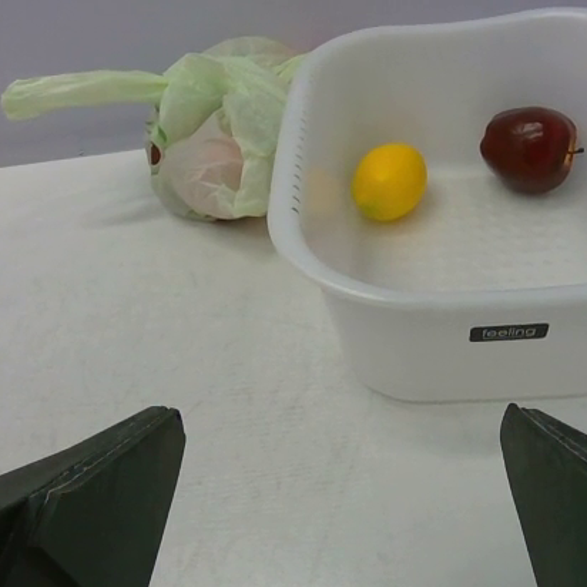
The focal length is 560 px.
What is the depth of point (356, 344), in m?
0.37
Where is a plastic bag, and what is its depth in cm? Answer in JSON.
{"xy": [220, 99], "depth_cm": 54.8}
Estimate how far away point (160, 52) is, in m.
0.65
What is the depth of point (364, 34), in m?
0.50
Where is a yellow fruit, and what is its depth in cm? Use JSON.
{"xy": [391, 177], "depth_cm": 50.6}
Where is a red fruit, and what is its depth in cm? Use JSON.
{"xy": [530, 150], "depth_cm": 50.2}
